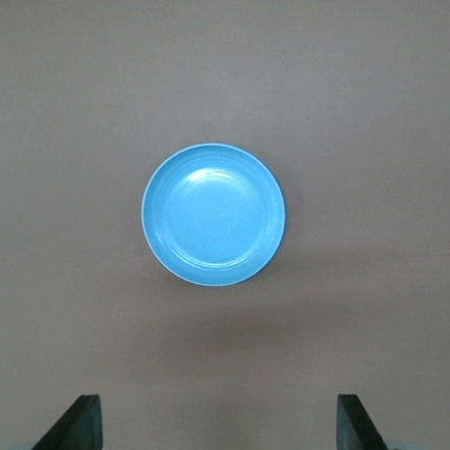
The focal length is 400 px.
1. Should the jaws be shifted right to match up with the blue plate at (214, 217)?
no
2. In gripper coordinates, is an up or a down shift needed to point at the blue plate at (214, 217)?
up
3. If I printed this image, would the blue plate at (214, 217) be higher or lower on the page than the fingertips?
higher
